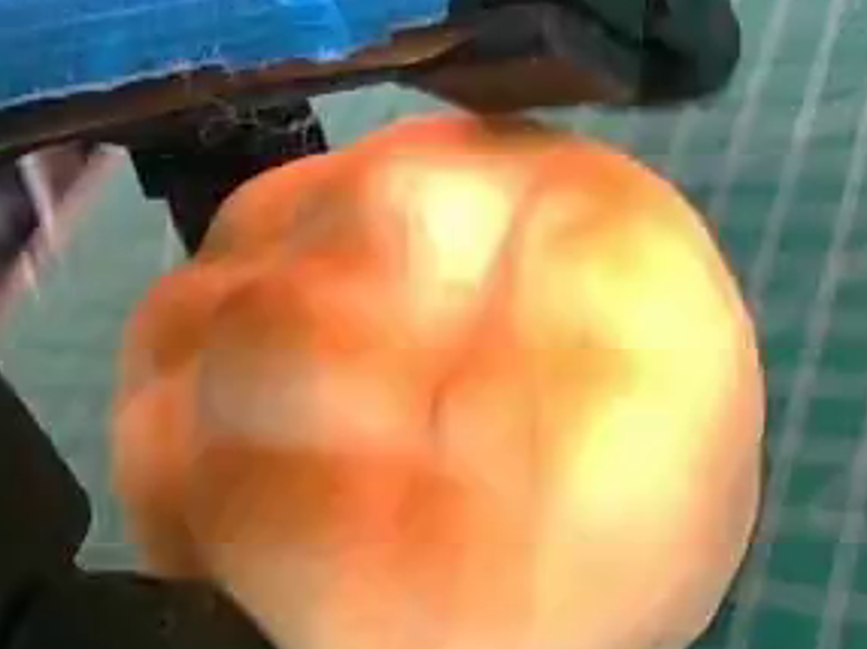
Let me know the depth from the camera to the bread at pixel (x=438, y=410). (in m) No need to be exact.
Approximately 0.11 m
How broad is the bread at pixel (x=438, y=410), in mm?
Approximately 65 mm
